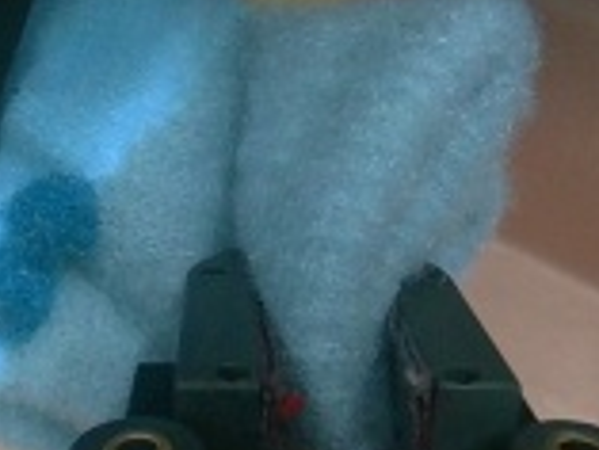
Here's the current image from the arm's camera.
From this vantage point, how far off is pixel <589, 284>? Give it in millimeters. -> 167
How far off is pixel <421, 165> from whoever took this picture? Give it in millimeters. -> 98
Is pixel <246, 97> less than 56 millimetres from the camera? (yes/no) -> No.
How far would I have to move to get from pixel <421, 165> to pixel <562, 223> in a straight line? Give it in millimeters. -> 68
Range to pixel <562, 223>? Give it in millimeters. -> 156
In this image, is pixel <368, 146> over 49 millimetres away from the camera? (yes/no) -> Yes.
